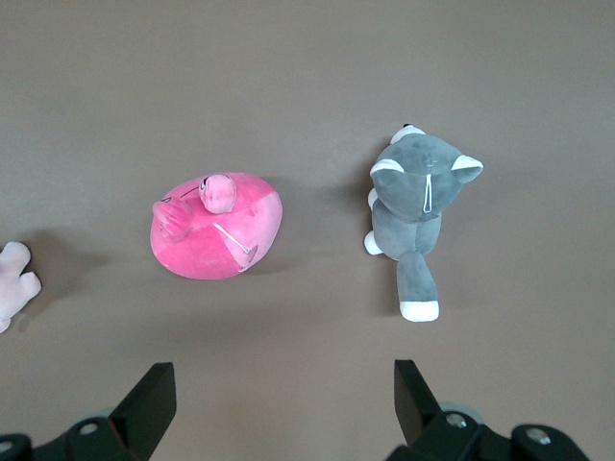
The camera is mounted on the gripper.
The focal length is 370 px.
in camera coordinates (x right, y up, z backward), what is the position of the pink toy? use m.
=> [-0.116, -0.010, -0.467]
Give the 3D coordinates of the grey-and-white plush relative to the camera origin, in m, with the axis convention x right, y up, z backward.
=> [0.138, 0.019, -0.486]
